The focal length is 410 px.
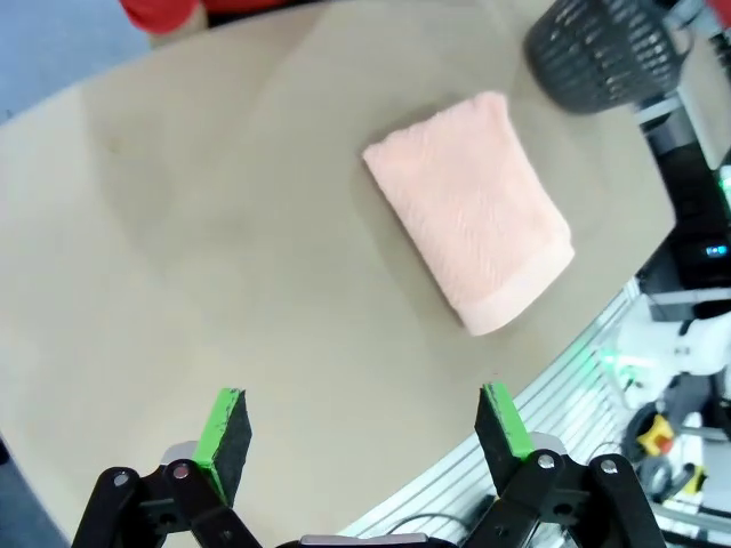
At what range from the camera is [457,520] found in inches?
24.72

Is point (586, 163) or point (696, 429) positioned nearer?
point (586, 163)

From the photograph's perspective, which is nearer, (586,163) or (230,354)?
(230,354)

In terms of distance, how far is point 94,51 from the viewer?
3.686 ft

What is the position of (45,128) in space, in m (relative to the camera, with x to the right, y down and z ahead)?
(-0.359, -0.171, 0.344)

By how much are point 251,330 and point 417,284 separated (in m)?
0.198

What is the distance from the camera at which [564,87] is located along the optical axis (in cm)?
57.5

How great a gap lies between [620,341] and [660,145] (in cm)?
137.7

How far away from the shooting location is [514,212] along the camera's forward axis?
481 mm

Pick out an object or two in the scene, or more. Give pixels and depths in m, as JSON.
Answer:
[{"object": "tabletop", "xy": [207, 228], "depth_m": 0.406}]

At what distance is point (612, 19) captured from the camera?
422mm

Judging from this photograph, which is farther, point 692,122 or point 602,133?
point 692,122

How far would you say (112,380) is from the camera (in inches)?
13.88

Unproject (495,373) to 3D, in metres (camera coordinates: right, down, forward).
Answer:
(0.171, 0.122, 0.516)

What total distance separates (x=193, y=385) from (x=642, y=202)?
84.4 centimetres

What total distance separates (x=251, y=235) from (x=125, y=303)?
150 mm

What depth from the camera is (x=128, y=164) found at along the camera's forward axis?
38.0 centimetres

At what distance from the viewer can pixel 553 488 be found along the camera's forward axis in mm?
88
